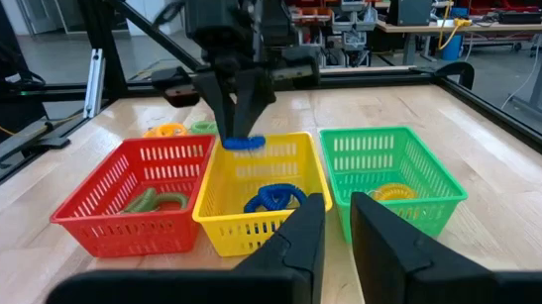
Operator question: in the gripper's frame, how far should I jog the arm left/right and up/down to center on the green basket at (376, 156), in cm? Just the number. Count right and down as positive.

(+7.6, +8.9)

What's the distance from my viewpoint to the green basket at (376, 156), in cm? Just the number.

39.5

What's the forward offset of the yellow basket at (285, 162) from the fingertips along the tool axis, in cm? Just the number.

26.1

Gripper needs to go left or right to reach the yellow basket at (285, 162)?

left

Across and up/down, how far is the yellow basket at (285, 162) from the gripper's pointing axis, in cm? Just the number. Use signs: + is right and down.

(-3.4, +9.3)

